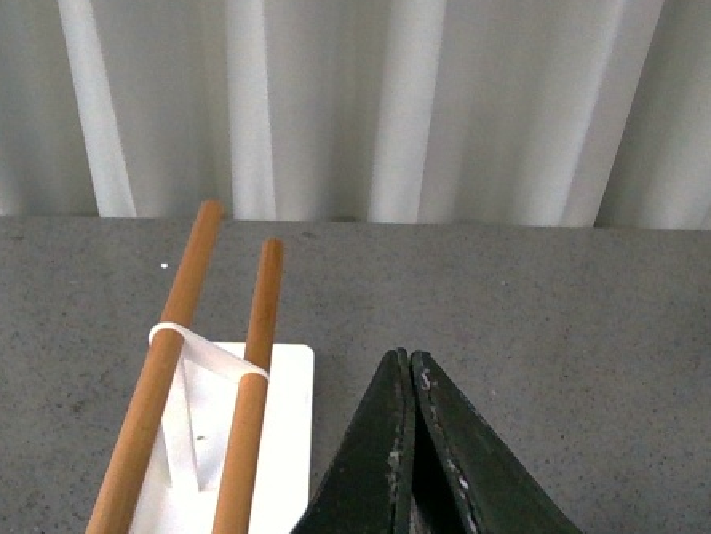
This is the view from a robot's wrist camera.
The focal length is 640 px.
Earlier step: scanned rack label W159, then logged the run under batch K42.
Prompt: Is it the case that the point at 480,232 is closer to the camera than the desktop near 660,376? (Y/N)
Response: N

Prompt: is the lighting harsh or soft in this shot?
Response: It's soft and fairly dim, with no harsh shadows on the surface.

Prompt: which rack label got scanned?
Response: W159

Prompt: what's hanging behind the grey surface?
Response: a pale pleated curtain

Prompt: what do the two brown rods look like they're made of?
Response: They look like wood, though they could be painted or printed to look that way.

